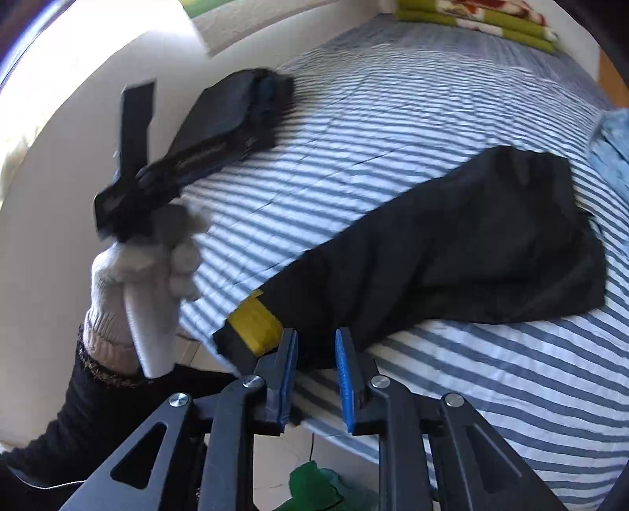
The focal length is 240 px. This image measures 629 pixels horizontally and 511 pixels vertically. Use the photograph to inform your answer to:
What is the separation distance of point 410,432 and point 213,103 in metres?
0.559

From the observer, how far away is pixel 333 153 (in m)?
0.345

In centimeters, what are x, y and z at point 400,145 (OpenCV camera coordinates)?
(12.5, -18.2, 30.5)

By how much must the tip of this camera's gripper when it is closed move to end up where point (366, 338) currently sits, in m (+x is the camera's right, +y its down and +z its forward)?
(0.043, 0.022, 0.072)

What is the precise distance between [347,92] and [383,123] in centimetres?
16.5

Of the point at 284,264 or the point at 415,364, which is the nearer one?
the point at 415,364

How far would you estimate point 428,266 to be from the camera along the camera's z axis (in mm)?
178

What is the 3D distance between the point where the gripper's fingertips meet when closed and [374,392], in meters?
0.060

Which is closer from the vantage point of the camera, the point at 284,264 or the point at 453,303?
the point at 453,303

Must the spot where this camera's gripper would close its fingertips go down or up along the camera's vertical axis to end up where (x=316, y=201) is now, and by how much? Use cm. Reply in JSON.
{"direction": "up", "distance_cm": 13.0}

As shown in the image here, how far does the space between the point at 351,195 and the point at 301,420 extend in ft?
0.877

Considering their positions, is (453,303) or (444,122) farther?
(444,122)

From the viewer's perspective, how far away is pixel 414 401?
6.5cm

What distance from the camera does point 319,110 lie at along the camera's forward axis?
416 millimetres

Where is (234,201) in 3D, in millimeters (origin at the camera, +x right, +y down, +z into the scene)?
(-135, -116, 379)

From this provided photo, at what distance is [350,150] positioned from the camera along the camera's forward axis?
0.335m

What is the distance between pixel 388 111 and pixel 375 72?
215 mm

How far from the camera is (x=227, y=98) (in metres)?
0.373

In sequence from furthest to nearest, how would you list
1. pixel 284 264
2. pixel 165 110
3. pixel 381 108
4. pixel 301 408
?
1. pixel 165 110
2. pixel 381 108
3. pixel 284 264
4. pixel 301 408

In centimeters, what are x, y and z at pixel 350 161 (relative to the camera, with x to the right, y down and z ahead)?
(5.1, -15.9, 32.6)

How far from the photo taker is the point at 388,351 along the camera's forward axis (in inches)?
7.89

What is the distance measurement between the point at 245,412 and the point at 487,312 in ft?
0.628

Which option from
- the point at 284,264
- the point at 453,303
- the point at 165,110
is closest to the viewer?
the point at 453,303

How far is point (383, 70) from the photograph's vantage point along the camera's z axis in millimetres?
424

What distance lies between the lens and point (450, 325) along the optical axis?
0.608ft

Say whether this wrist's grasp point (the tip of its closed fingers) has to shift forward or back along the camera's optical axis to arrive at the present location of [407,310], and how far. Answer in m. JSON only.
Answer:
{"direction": "forward", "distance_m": 0.064}

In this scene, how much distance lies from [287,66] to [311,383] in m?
0.942
